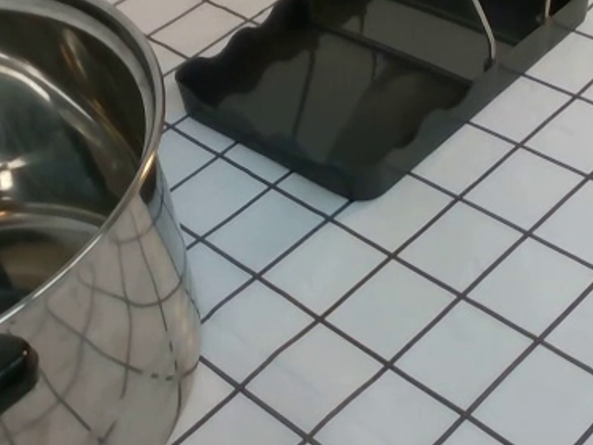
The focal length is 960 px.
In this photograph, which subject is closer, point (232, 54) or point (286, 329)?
point (286, 329)

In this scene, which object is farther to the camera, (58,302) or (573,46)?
(573,46)

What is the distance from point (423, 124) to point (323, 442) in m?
0.18

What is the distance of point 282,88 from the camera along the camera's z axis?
55.0 cm

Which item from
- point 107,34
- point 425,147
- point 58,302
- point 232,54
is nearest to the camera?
point 58,302

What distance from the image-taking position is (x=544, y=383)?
1.247 ft

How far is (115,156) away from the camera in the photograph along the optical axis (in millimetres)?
421

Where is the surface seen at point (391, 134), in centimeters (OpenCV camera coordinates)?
(5.0, -4.6, 50.9)

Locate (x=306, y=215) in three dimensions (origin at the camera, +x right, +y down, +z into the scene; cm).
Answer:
(0.5, -0.4, 47.2)

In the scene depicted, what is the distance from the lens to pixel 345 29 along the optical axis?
58.3 centimetres

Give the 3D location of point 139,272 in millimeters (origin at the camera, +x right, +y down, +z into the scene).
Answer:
(-54, 17, 328)

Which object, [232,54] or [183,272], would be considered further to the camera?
[232,54]

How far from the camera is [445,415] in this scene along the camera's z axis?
376mm

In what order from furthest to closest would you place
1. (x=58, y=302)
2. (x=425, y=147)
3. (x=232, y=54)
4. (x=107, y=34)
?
(x=232, y=54)
(x=425, y=147)
(x=107, y=34)
(x=58, y=302)

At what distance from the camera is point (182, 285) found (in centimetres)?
38.3

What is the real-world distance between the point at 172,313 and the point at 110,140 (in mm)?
92

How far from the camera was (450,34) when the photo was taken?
565mm

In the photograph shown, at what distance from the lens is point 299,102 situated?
1.770ft

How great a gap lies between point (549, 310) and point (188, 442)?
0.16m

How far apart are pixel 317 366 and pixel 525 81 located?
0.707 ft

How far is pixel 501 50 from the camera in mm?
546

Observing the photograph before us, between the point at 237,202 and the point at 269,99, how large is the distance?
83 millimetres
